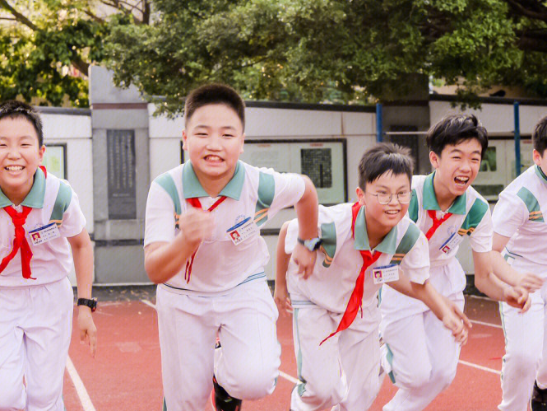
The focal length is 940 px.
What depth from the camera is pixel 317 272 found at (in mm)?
4929

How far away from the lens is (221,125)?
4158 millimetres

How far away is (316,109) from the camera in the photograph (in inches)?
728

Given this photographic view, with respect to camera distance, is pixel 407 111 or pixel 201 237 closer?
pixel 201 237

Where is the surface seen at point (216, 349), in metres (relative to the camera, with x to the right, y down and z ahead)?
(-0.28, 0.71, 4.57)

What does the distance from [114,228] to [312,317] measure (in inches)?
539

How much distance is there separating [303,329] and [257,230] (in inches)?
31.5

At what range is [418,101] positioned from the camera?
18470mm

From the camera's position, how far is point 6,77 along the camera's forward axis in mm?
24802

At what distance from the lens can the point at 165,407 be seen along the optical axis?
4.58 m

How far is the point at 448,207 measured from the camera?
530cm

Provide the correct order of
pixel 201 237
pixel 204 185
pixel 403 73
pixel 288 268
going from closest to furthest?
1. pixel 201 237
2. pixel 204 185
3. pixel 288 268
4. pixel 403 73

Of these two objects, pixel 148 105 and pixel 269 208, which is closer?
pixel 269 208

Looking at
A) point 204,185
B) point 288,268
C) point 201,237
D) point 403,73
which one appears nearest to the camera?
point 201,237

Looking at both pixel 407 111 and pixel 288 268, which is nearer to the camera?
pixel 288 268

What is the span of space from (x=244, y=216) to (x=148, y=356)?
5.86 metres

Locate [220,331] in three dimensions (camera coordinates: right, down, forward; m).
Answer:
(-0.25, 0.61, 4.50)

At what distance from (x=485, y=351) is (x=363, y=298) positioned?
5.42 m

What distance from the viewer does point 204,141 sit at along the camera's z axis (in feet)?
13.6

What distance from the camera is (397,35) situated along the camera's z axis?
1270cm

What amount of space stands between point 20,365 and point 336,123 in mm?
14497

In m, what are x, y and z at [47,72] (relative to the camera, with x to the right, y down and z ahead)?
(-5.78, -3.41, 23.74)

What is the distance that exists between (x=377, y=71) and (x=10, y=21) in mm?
17617
